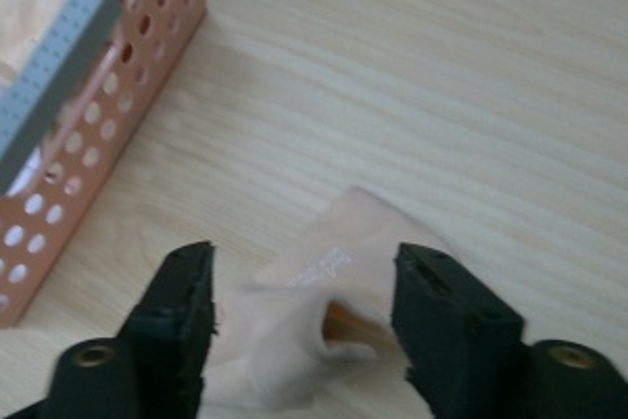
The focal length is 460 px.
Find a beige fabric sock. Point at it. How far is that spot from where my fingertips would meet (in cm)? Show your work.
Where the fingertips would meet: at (300, 276), depth ≈ 11.2 cm
Beige fabric sock: at (276, 359), depth ≈ 17.5 cm
Ahead = object depth - fingertip depth = 17.5 - 11.2 = 6.3 cm
Right of the fingertips ≈ -0.4 cm
Down from the fingertips ≈ 3.6 cm
Distance = sqrt(ahead^2 + right^2 + down^2) = sqrt(6.3^2 + (-0.4)^2 + 3.6^2) = 7.3 cm
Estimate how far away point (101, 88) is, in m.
0.184
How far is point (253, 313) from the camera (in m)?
0.189
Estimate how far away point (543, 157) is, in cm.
20.0
